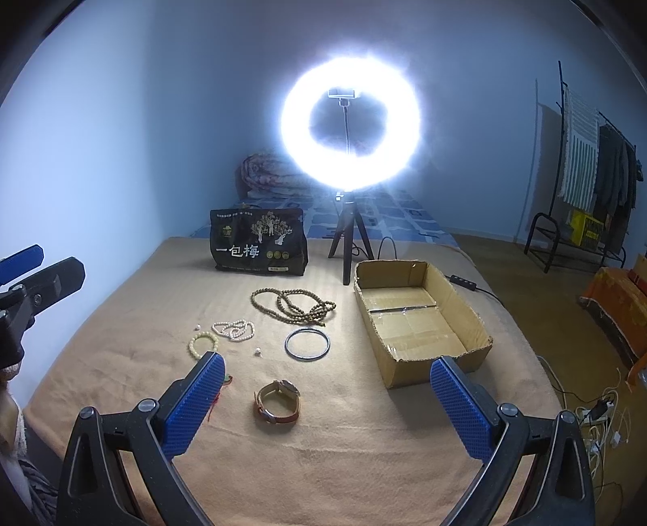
Query: Can you tell me whether the empty cardboard box at (418,326) or pixel (195,167) is closer to the camera?
Result: the empty cardboard box at (418,326)
Query: Which of pixel (409,406) and pixel (392,94) is at the front, depth-wise?
Result: pixel (409,406)
Query: Can you tell how far pixel (252,464) is from the camera? Round it.
Result: 22 centimeters
Query: Give me the range from the camera to pixel (366,478). Round it.
Result: 21 centimeters
Query: distance camera pixel (494,263)
Round it.
Result: 141 centimeters
Query: i need the depth for pixel (184,386)
Round it.
Result: 8 centimeters
Query: Report the point-to-point distance between the empty cardboard box at (418,326) and pixel (366,478). Round it.
Result: 28 centimeters
